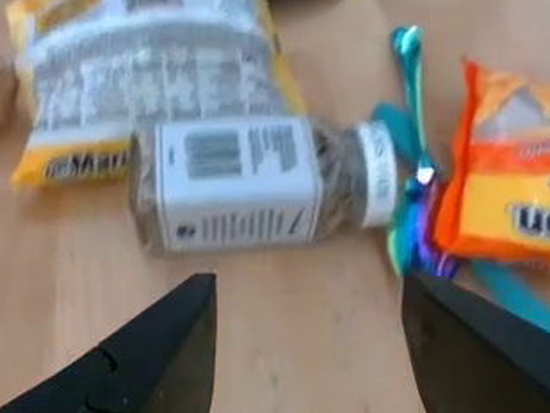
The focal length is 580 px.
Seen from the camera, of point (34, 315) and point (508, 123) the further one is point (508, 123).
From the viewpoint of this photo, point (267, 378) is 22.5 centimetres away.
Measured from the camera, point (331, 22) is 34.6 centimetres away.
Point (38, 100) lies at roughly 25.4 centimetres from the camera.
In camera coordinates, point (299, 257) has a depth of 25.5 centimetres.
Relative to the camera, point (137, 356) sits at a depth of 7.1 centimetres.
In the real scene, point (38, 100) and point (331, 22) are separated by 18.0 centimetres, point to point.
